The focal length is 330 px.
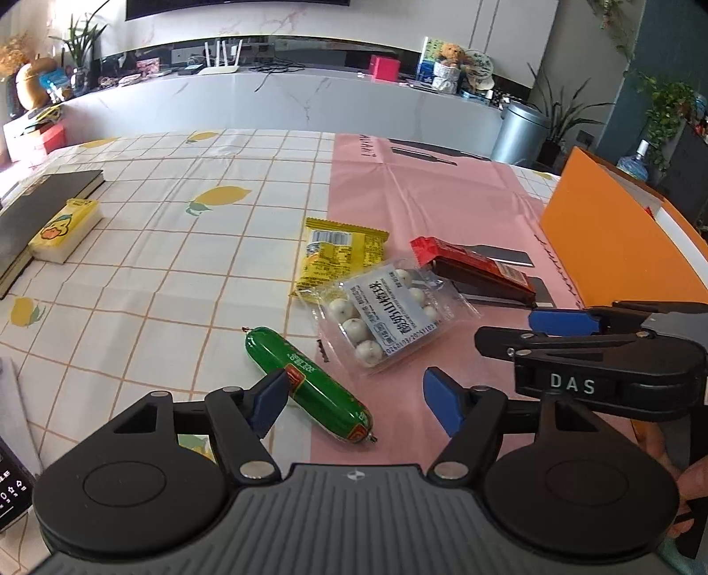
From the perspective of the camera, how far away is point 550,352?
4.78 inches

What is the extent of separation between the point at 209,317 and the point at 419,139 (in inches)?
65.81

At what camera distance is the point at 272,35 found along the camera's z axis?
1285 mm

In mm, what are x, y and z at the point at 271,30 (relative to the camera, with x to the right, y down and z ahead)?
(-443, -1387, 1262)

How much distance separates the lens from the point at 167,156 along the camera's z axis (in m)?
0.350

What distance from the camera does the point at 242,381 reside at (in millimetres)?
175

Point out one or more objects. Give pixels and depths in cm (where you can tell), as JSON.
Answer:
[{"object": "yellow packet", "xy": [339, 257], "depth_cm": 24.0}, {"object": "green sausage", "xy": [305, 383], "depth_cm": 16.2}, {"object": "orange box", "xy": [620, 248], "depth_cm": 23.9}, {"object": "red-brown bar", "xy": [480, 270], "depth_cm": 22.6}, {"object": "black book", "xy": [40, 212]}, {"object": "yellow pack", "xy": [64, 230]}]

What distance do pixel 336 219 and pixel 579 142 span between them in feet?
8.091

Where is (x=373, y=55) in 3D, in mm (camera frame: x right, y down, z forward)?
(95, -1328, 1462)

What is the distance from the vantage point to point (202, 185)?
0.308 meters

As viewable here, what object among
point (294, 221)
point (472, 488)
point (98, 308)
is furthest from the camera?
point (294, 221)

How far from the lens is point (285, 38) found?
1338 mm

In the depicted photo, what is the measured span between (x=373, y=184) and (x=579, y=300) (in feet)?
0.830

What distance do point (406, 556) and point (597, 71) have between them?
262.0 centimetres

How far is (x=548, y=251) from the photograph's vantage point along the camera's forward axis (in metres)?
0.329

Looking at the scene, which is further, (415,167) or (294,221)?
(415,167)

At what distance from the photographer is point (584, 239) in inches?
11.25

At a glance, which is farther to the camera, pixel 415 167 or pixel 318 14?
pixel 318 14
